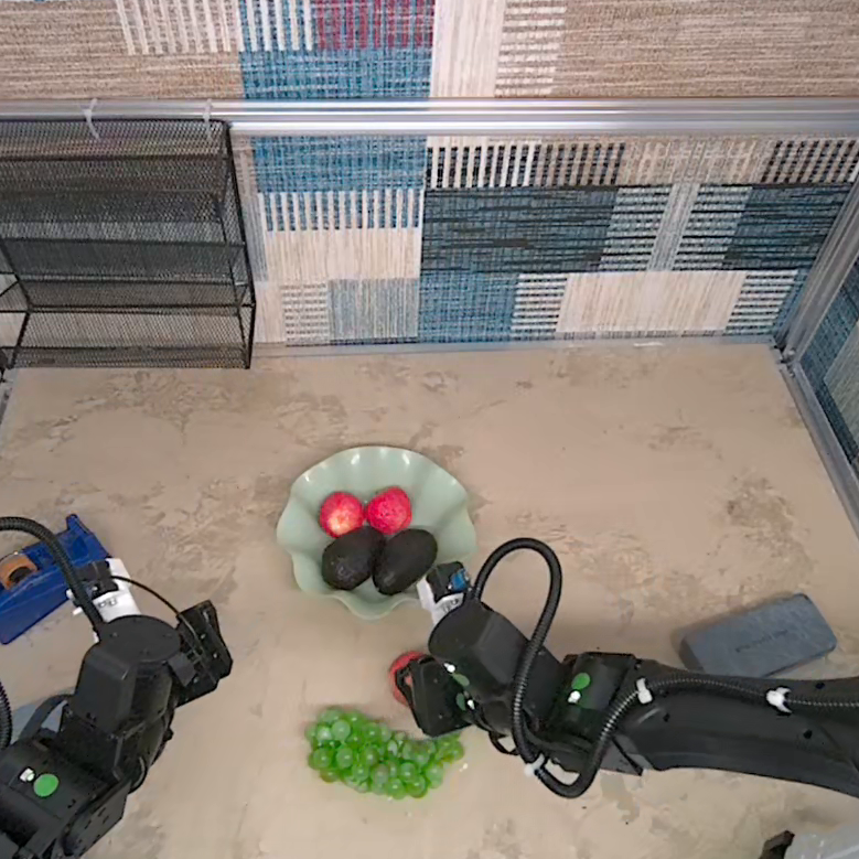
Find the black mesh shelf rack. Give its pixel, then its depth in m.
(85, 242), 1.132 m
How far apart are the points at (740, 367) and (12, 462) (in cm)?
103.1
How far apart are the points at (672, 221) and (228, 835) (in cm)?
92.0
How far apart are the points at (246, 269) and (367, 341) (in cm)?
23.9
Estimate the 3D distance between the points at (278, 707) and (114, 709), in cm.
35.1
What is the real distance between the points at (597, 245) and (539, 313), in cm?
13.7
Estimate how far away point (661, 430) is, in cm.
113.2
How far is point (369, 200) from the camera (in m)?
1.09
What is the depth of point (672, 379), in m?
1.21
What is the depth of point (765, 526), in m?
1.04
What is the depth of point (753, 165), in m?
1.06
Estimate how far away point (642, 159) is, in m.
1.05
